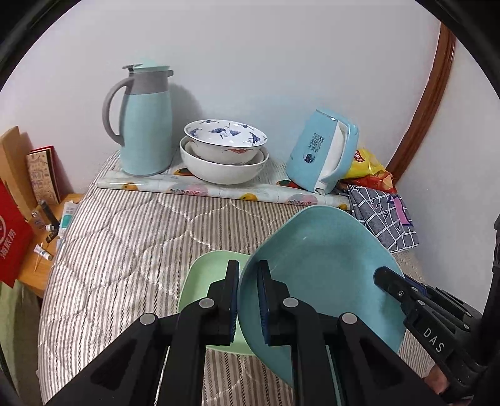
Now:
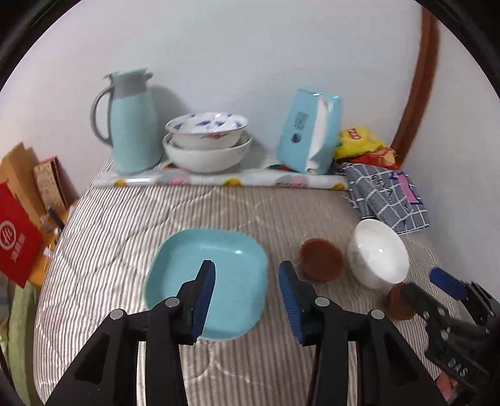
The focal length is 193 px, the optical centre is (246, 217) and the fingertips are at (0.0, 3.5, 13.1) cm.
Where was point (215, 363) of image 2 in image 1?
[246, 373]
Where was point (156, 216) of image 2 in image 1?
[173, 227]
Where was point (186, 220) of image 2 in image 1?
[205, 233]
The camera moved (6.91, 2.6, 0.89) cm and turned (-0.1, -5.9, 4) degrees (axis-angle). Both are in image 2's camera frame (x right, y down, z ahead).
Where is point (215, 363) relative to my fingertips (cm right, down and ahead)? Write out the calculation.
Same point in image 1: (246, 373)
Lens distortion: too large to triangulate
Depth by eye ≈ 17.4 cm
Right of the camera ≈ -3.7 cm
Down from the camera ≈ 17.1 cm
From the fingertips = (right, down, depth) - fingertips = (-3.7, 17.1, 17.4) - (0.0, 3.5, 13.1) = (-3.7, 13.6, 4.3) cm
Would the fingertips close on that exact spot? no
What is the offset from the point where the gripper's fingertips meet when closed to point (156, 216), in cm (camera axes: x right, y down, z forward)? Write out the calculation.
Same point in image 1: (173, 227)
Lens distortion: too large to triangulate
Depth by eye ≈ 31.6 cm
Right of the camera ≈ -16.2 cm
Down from the camera ≈ -0.1 cm
From the fingertips = (right, down, depth) - fingertips = (-16.2, -0.1, 31.6) - (0.0, 3.5, 13.1) = (-16.2, -3.6, 18.5) cm
Would the fingertips close on that exact spot? no
